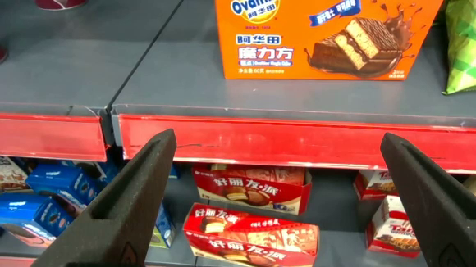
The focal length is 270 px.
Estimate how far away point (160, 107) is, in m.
0.238
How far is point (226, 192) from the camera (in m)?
0.623
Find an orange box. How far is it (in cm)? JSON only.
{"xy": [290, 39], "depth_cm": 23.6}
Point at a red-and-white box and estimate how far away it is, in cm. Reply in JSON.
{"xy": [268, 244], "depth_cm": 47.5}
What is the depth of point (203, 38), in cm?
32.7
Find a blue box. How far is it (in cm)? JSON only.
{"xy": [35, 219], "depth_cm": 48.4}
